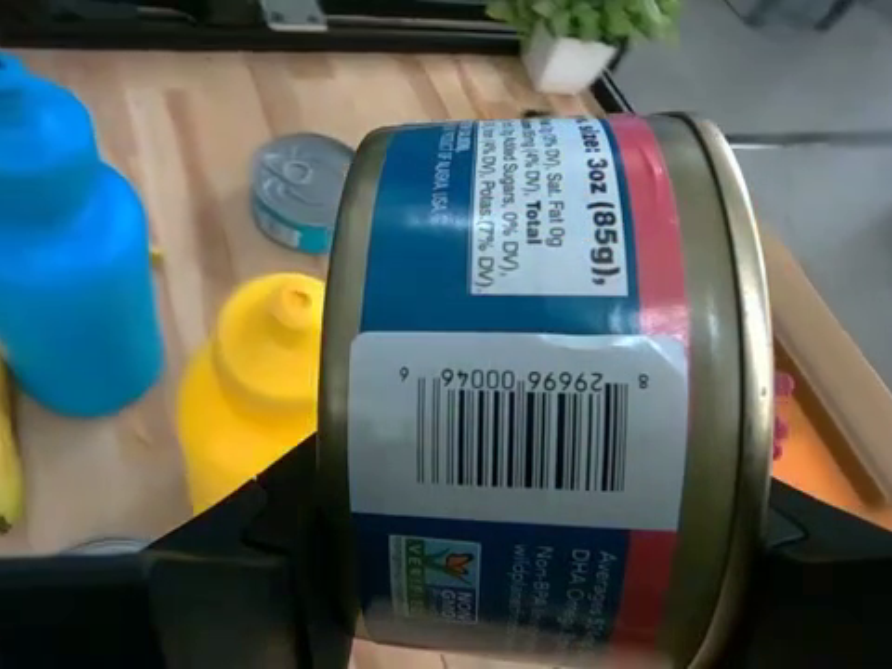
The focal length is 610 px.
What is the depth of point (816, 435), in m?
0.483
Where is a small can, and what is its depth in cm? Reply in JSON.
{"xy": [303, 160], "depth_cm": 42.5}
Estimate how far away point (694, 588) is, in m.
0.063
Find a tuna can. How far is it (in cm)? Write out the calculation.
Position in the image: (547, 391)
Opposite edges: (320, 391), (772, 391)
Span in pixels = 772 - 320 = 452 px
Actual span ≈ 4.5 cm
Distance = focal length * actual span / span in pixels = 610 * 4.5 / 452 = 6.1 cm
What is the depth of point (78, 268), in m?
0.229
